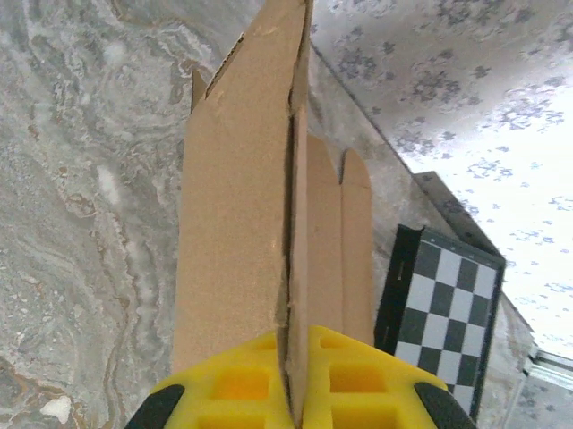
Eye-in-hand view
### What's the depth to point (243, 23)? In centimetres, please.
about 34.7 cm

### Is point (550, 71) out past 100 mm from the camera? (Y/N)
Y

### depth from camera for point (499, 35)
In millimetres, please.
about 269 mm

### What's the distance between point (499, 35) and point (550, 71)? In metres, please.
about 0.048 m

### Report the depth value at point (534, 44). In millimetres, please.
about 260 mm

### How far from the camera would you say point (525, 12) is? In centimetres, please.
about 24.8 cm

